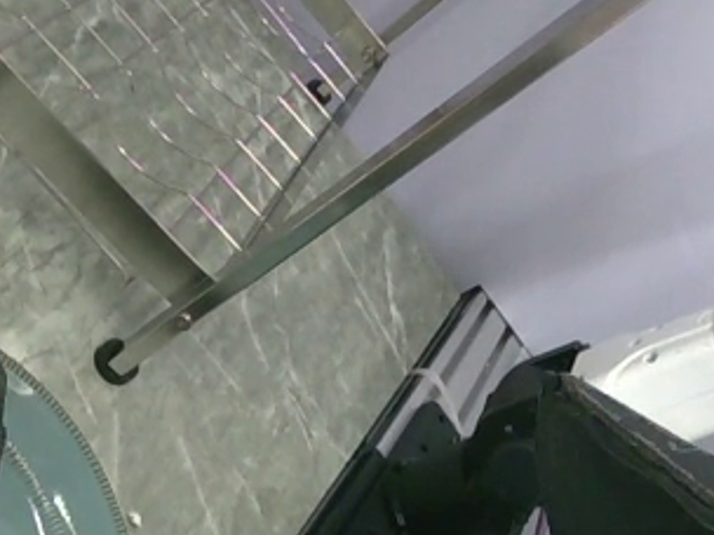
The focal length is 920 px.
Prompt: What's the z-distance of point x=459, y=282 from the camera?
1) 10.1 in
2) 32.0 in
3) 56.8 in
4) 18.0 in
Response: 2

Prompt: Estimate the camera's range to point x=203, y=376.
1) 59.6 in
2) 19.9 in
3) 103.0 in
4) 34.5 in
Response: 2

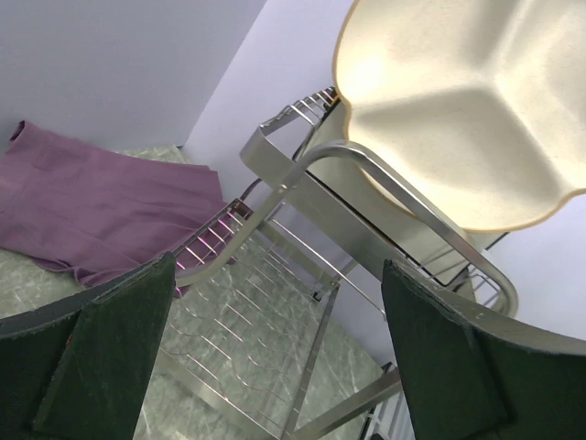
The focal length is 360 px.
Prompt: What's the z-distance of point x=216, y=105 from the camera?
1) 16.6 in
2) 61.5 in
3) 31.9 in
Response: 3

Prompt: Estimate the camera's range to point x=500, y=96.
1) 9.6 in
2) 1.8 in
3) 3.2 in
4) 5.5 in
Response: 1

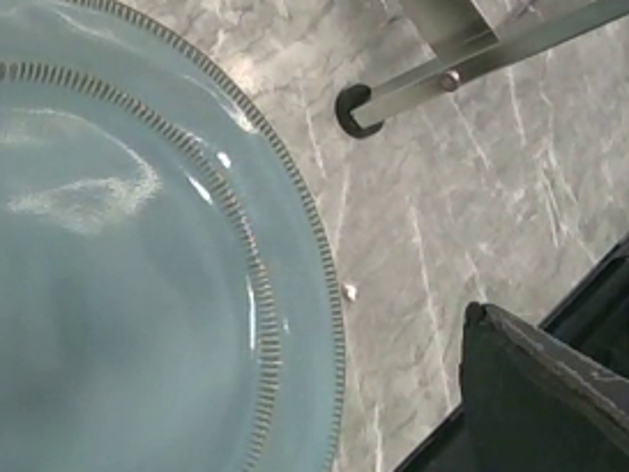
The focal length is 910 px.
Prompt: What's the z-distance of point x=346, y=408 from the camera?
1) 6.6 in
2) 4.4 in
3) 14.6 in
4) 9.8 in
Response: 3

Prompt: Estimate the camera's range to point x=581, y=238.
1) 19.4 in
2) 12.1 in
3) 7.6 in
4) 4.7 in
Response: 1

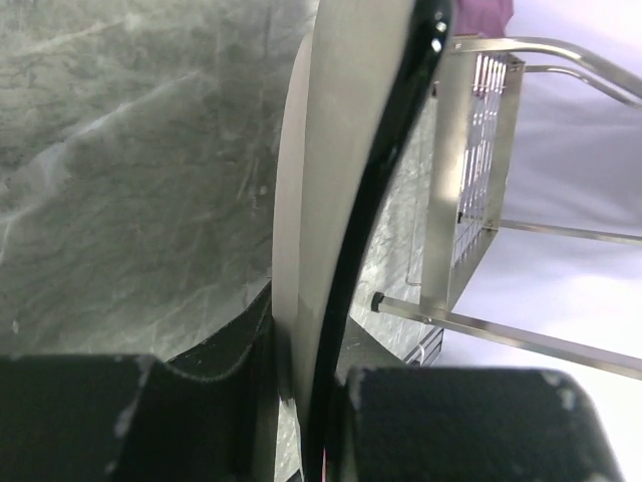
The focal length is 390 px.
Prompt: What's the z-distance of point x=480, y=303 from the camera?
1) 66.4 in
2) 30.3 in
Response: 2

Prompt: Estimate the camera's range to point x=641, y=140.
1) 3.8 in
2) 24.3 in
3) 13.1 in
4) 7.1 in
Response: 2

